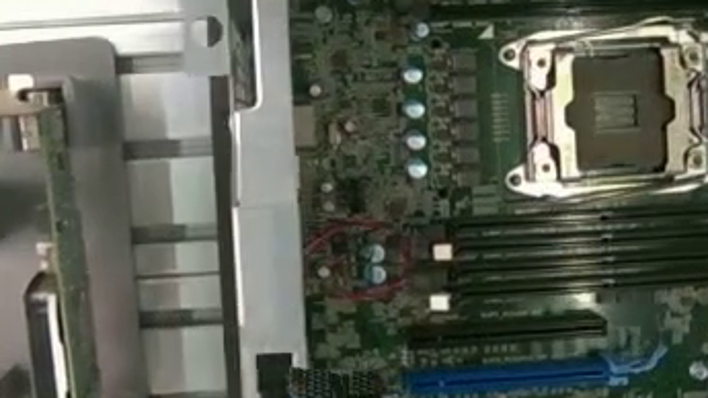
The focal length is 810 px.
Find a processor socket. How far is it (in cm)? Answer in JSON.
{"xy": [614, 97], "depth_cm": 36.0}
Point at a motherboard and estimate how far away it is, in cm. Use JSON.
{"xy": [573, 117], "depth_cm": 36.0}
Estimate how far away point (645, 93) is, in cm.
36.1
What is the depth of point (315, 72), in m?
0.36
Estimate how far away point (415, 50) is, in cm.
35.9
